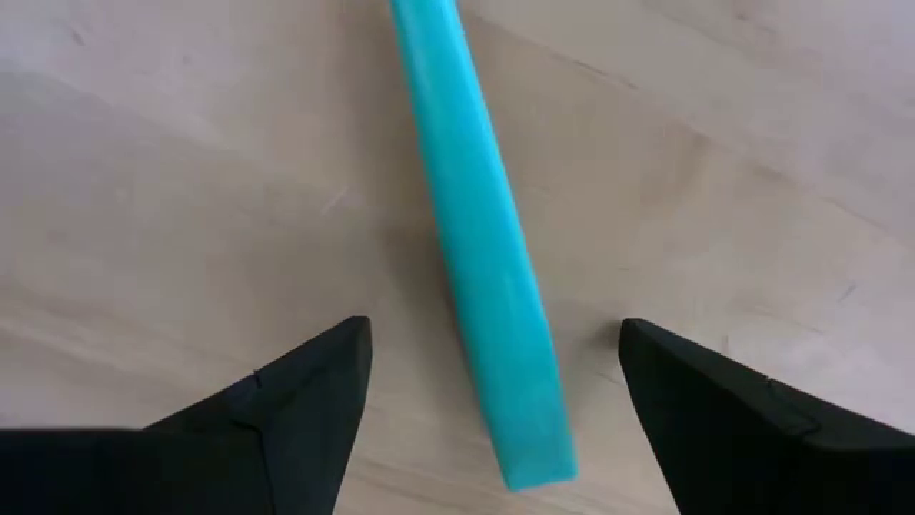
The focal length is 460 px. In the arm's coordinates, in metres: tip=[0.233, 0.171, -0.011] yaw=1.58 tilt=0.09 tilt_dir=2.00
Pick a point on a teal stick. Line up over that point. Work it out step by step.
Teal stick: pixel (482, 273)
Where the gripper would land: (503, 342)
Offset right in the picture ≈ -0.006 m
Offset up in the picture ≈ 0.022 m
Picture right, in the arm's axes = (cos(yaw), sin(yaw)) = (cos(1.58), sin(1.58)) = (-0.009, 1.000)
Picture up, in the arm's axes = (-sin(yaw), cos(yaw)) = (-1.000, -0.009)
Move = offset right × picture right + offset up × picture up = -0.006 × (-0.009, 1.000) + 0.022 × (-1.000, -0.009) = (-0.022, -0.006) m
New position = tip + move = (0.233, 0.171) + (-0.022, -0.006) = (0.211, 0.165) m
Distance to move = √((-0.022)² + (-0.006)²) = 0.023 m
Lined up before the move (within 0.02 m)? 0.023 ≥ 0.02, so no
